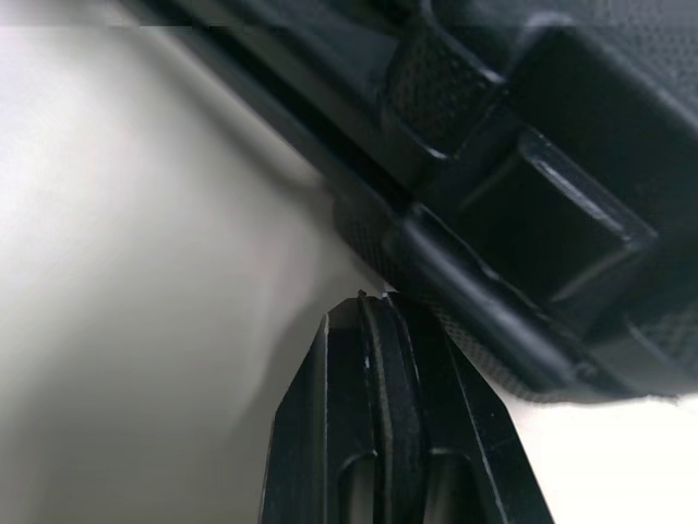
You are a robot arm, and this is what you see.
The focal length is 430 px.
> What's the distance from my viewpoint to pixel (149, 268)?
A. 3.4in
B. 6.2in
A
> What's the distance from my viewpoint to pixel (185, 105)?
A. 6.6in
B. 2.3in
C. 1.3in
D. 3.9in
D
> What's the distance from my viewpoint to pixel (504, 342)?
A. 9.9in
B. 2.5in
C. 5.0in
B
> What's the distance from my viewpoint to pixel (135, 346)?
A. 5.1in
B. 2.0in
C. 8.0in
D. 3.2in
D
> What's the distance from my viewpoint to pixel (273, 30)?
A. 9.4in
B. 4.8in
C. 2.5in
C
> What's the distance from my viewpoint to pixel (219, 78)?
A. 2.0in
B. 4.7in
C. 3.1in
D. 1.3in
C
